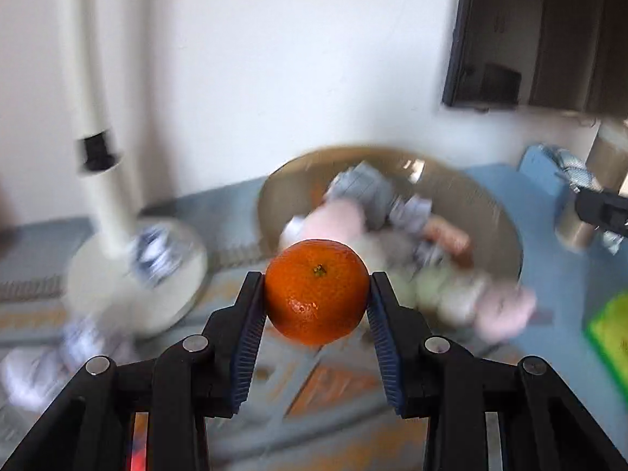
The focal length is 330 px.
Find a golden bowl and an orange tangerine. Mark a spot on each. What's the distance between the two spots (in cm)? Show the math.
Golden bowl: at (496, 207), depth ≈ 33.9 cm
Orange tangerine: at (315, 292), depth ≈ 10.7 cm
Difference in the image plane ≈ 20.8 cm
Depth difference = 33.9 − 10.7 = 23.2 cm
Distance = √(difference in the image plane² + depth difference²) = √(20.8² + 23.2²) = 31.2 cm
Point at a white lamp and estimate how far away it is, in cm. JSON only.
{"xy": [101, 180], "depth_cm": 25.4}
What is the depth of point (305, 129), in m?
0.406
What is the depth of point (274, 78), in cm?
35.5
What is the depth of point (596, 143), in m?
0.339
